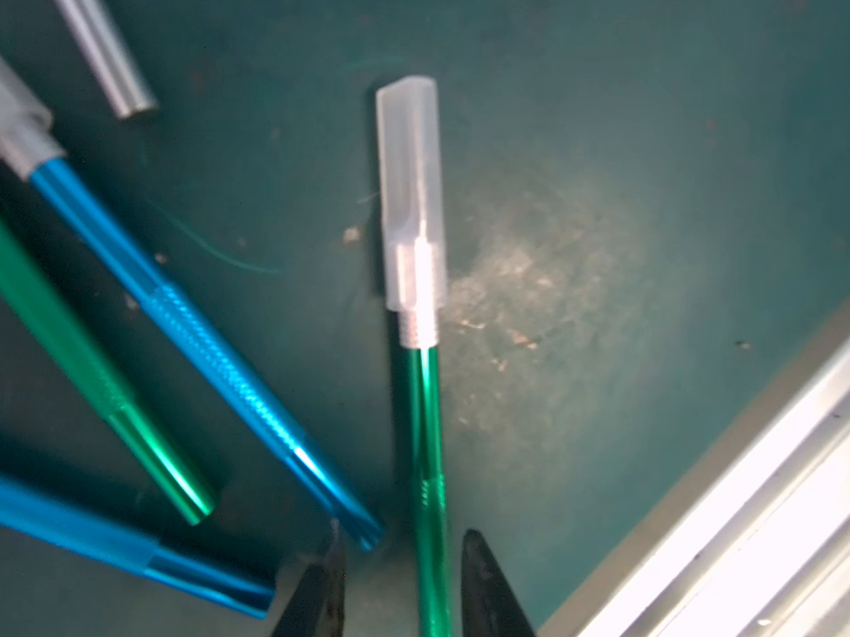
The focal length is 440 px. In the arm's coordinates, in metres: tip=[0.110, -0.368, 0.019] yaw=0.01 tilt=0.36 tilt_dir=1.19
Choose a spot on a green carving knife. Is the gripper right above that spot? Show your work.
Green carving knife: pixel (423, 410)
Where the gripper would land: (399, 512)
Offset right in the image ≈ 0.004 m
Offset up in the image ≈ 0.026 m
Image right, in the arm's axes = (cos(yaw), sin(yaw)) = (cos(0.01), sin(0.01)) = (1.000, 0.010)
Image up, in the arm's axes = (-sin(yaw), cos(yaw)) = (-0.010, 1.000)
Move = offset right × image right + offset up × image up = 0.004 × (1.000, 0.010) + 0.026 × (-0.010, 1.000) = (0.004, 0.026) m
Goal = tip + move = (0.110, -0.368) + (0.004, 0.026) = (0.114, -0.342) m
Length of the move = √(0.004² + 0.026²) = 0.026 m
Lined up (within 0.02 m)? 0.026 ≥ 0.02, so no
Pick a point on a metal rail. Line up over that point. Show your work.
Metal rail: pixel (800, 478)
Where the gripper would land: (399, 512)
Offset right in the image ≈ 0.108 m
Offset up in the image ≈ -0.001 m
Image right, in the arm's axes = (cos(yaw), sin(yaw)) = (cos(0.01), sin(0.01)) = (1.000, 0.010)
Image up, in the arm's axes = (-sin(yaw), cos(yaw)) = (-0.010, 1.000)
Move = offset right × image right + offset up × image up = 0.108 × (1.000, 0.010) + (-0.001) × (-0.010, 1.000) = (0.108, 0.000) m
Goal = tip + move = (0.110, -0.368) + (0.108, 0.000) = (0.218, -0.368) m
Length of the move = √(0.108² + 0.000²) = 0.108 m
Lined up already (within 0.02 m)? 0.108 ≥ 0.02, so no
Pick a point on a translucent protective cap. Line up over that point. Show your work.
Translucent protective cap: pixel (410, 193)
Where the gripper would land: (399, 512)
Offset right in the image ≈ 0.002 m
Offset up in the image ≈ 0.068 m
Image right, in the arm's axes = (cos(yaw), sin(yaw)) = (cos(0.01), sin(0.01)) = (1.000, 0.010)
Image up, in the arm's axes = (-sin(yaw), cos(yaw)) = (-0.010, 1.000)
Move = offset right × image right + offset up × image up = 0.002 × (1.000, 0.010) + 0.068 × (-0.010, 1.000) = (0.001, 0.068) m
Goal = tip + move = (0.110, -0.368) + (0.001, 0.068) = (0.111, -0.300) m
Length of the move = √(0.001² + 0.068²) = 0.068 m
Lined up already (within 0.02 m)? 0.068 ≥ 0.02, so no
